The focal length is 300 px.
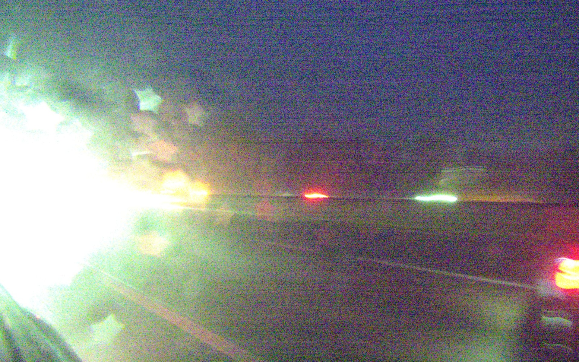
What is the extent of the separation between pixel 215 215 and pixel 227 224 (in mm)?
3828

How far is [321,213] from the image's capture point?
12.2 meters

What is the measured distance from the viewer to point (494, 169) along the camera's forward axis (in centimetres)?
1939

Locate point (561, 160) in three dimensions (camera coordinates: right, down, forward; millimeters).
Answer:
(15654, -1040, 16997)

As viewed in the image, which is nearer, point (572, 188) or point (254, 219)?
point (572, 188)

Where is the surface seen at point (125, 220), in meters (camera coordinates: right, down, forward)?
(-7.13, 1.75, 13.48)

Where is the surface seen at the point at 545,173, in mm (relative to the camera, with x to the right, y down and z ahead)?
(15184, -397, 17544)

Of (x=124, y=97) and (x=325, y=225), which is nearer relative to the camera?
(x=124, y=97)

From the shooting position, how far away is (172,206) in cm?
1998

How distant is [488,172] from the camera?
64.3ft

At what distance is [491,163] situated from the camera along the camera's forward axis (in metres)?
19.4

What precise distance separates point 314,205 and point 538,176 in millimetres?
14819

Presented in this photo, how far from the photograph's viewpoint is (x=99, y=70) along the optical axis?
111 centimetres

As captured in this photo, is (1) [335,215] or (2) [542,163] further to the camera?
(2) [542,163]

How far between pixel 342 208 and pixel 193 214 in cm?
821

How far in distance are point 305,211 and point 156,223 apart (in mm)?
6077

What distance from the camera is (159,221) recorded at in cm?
1286

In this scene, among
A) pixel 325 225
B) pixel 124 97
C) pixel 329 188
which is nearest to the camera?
pixel 124 97

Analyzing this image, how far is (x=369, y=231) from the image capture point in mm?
10256

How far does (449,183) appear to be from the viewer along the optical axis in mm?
3148

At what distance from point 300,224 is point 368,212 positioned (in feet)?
8.27

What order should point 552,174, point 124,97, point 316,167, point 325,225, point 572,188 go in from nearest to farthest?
1. point 124,97
2. point 572,188
3. point 325,225
4. point 552,174
5. point 316,167

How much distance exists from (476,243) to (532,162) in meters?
13.4
